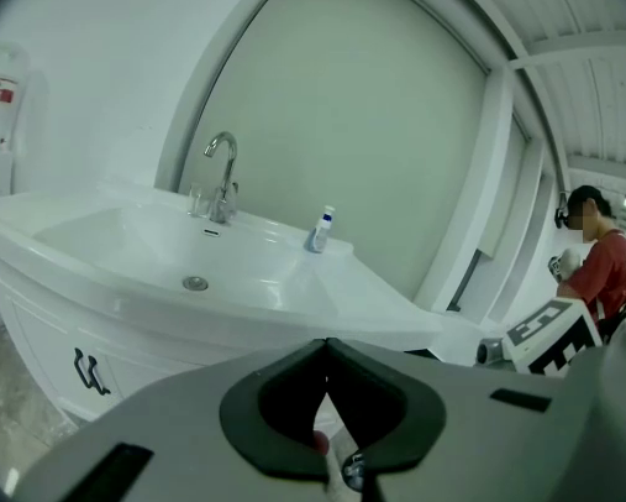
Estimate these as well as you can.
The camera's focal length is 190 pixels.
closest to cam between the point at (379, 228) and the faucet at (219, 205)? faucet at (219, 205)
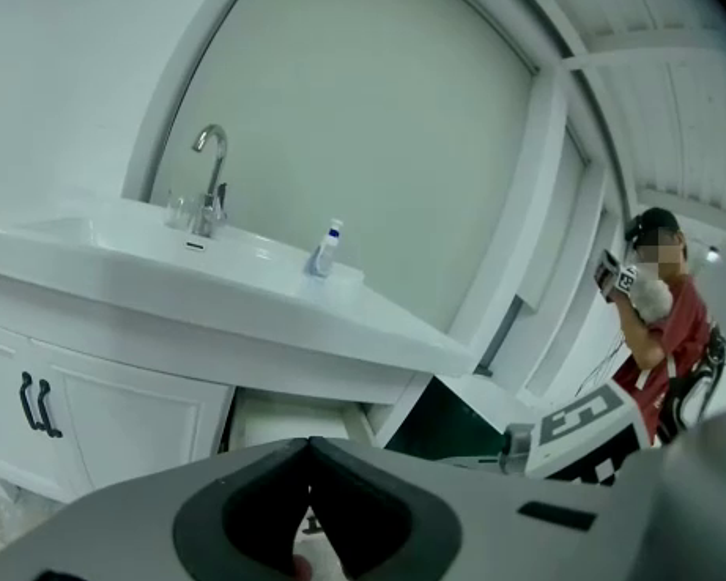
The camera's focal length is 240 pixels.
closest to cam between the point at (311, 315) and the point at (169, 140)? point at (311, 315)
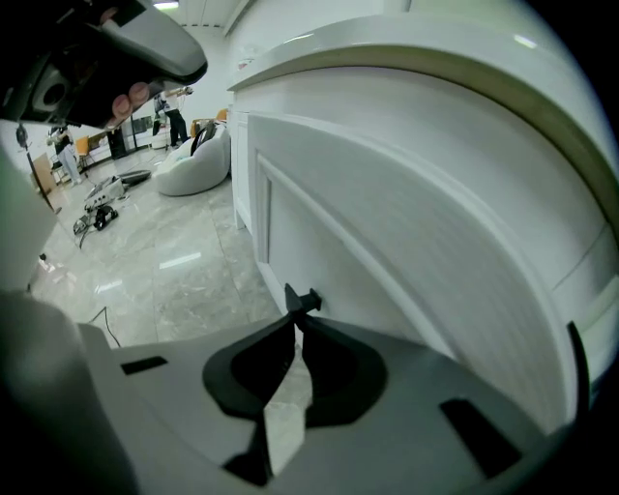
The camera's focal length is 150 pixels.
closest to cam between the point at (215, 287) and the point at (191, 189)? point at (215, 287)
